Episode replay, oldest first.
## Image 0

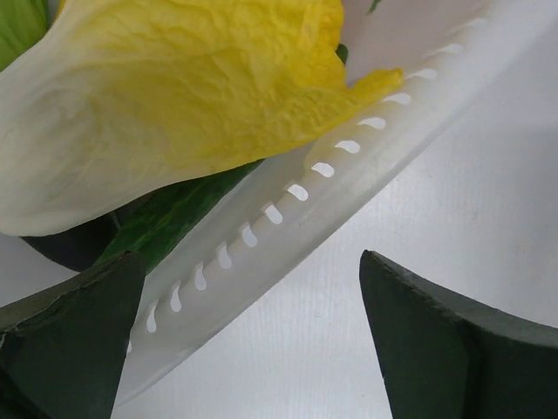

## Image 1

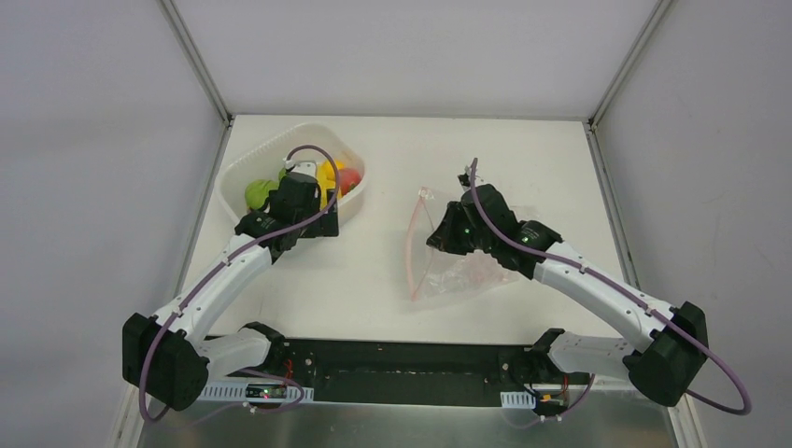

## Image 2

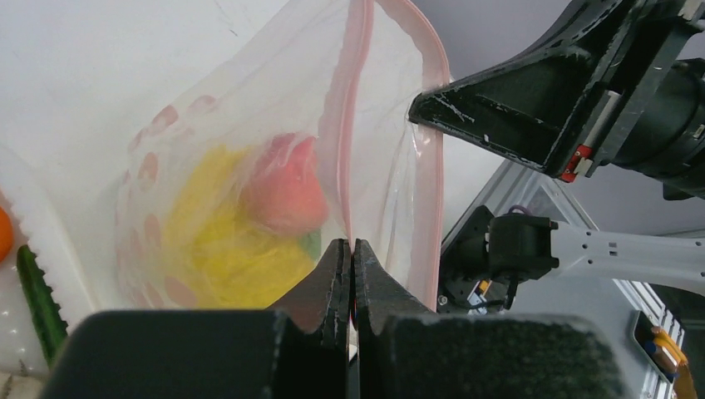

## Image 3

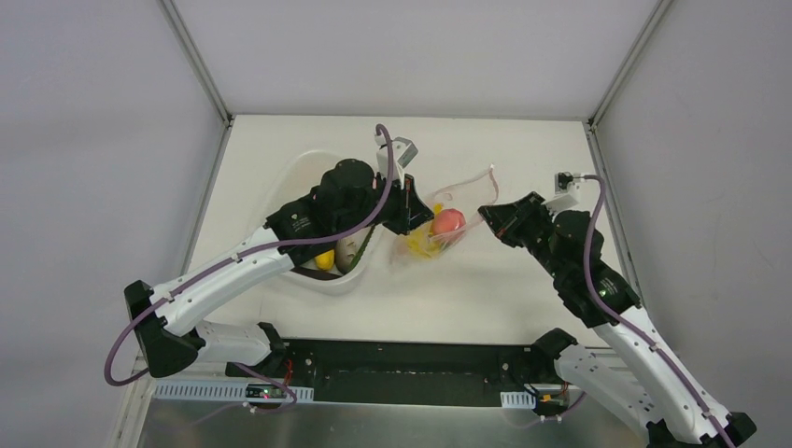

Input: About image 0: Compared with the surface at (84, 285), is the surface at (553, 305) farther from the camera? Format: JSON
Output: {"value": true}
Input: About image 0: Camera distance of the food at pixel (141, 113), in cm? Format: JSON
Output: {"value_cm": 13.4}
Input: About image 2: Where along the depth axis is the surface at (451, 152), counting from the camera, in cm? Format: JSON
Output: {"value_cm": 59.4}
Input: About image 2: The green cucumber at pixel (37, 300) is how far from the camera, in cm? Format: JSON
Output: {"value_cm": 29.6}
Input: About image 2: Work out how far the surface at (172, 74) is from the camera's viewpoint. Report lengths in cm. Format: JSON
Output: {"value_cm": 41.9}
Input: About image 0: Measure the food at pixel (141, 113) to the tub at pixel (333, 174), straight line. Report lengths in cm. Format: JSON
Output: {"value_cm": 7.3}
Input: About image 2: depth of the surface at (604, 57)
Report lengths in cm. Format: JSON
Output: {"value_cm": 17.9}
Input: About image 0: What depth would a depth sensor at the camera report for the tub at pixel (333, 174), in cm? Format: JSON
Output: {"value_cm": 13.2}
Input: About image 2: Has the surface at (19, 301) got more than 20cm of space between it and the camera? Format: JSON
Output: {"value": true}
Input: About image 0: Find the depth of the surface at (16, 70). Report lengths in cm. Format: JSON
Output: {"value_cm": 13.6}
